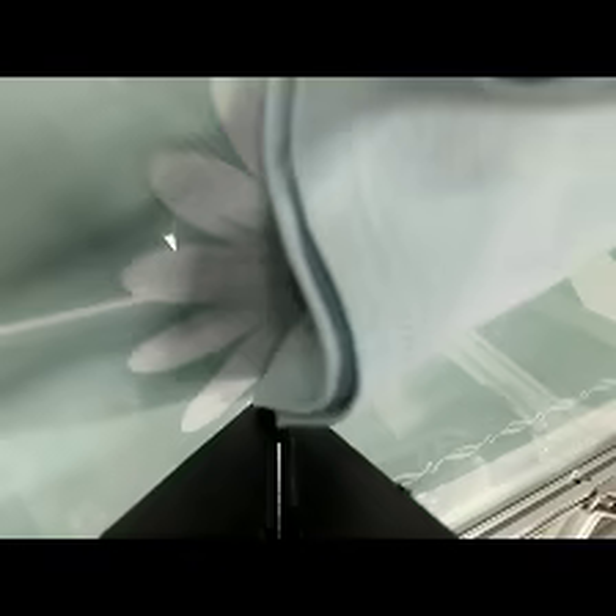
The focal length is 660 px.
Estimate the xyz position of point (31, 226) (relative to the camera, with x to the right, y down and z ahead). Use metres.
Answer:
(-0.045, -0.016, 0.116)

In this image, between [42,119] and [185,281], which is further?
[185,281]

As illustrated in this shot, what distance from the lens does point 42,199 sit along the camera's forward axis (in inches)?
4.50

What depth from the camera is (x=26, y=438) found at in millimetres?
145

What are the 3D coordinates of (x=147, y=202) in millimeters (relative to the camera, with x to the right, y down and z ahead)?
(-27, -22, 126)

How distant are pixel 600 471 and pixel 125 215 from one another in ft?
1.232

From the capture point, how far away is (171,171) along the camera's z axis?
125mm

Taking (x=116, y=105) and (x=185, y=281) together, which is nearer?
(x=116, y=105)

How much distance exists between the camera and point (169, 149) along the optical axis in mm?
122

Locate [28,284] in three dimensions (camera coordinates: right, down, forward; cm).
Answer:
(-4.8, -0.6, 12.3)

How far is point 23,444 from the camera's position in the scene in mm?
146

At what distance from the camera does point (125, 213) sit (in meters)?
0.124

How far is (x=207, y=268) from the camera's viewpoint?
0.143 metres

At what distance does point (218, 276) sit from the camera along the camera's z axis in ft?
0.479

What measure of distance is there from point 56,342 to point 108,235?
0.026 metres

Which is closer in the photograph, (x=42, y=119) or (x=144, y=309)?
(x=42, y=119)

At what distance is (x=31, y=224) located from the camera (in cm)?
11.6

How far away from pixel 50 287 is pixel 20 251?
0.010 metres
